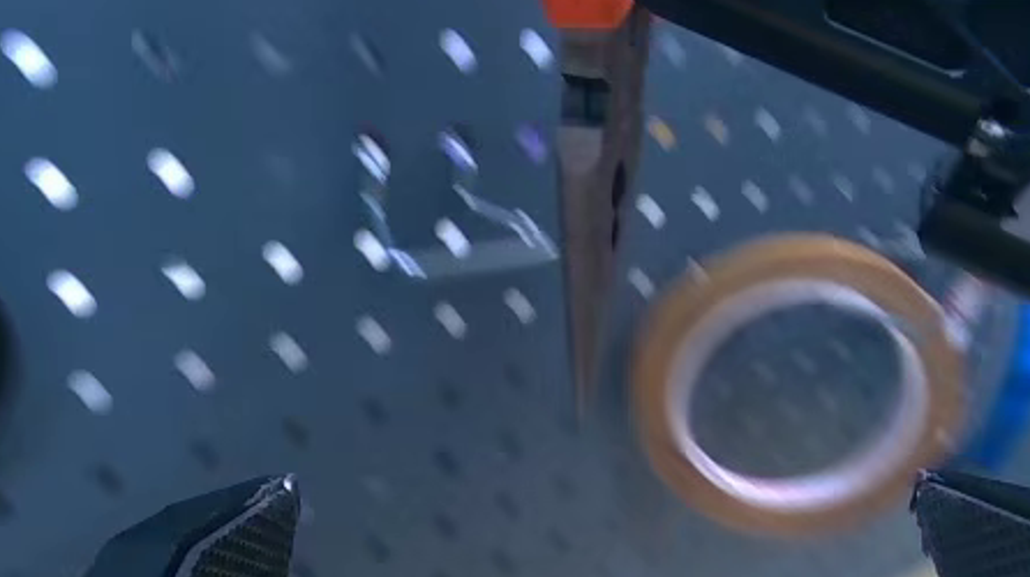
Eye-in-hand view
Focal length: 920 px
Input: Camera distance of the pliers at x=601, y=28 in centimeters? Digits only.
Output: 11.6
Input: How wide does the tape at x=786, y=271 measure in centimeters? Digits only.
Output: 9.8
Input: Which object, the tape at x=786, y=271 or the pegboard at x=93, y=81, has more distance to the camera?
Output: tape
